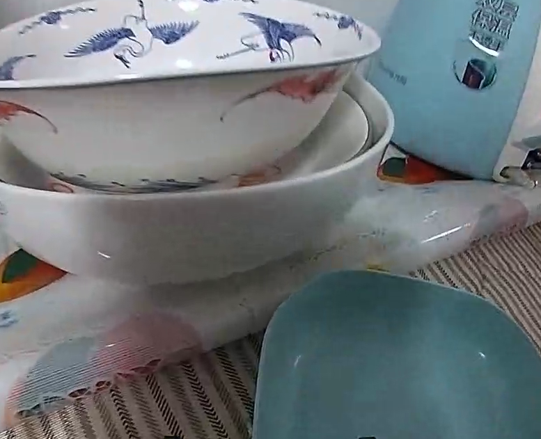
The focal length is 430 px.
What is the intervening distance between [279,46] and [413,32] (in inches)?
4.48

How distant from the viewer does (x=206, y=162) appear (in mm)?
133

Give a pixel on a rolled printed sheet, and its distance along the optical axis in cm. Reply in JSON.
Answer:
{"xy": [53, 363], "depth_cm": 13.2}

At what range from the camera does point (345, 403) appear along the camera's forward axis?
0.503ft

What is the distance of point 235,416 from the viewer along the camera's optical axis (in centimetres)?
15.4

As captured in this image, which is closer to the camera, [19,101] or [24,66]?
[19,101]

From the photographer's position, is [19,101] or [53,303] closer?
[19,101]

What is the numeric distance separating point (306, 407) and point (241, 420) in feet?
0.088

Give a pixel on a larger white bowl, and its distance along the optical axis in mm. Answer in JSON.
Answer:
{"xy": [172, 224], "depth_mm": 119}

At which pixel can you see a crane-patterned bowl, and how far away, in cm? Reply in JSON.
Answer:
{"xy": [164, 86], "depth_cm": 11.0}

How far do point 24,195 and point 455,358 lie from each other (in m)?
0.174

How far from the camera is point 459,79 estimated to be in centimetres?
26.5

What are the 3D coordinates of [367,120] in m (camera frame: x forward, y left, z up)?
(0.191, -0.044, 0.047)

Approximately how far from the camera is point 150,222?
0.117 metres

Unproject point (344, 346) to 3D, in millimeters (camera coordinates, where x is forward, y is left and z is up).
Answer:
(163, -30, -50)

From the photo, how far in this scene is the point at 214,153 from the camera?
0.133 m

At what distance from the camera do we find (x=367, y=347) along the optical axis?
0.539ft

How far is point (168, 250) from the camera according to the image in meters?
0.129

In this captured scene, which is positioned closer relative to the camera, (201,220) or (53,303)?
(201,220)
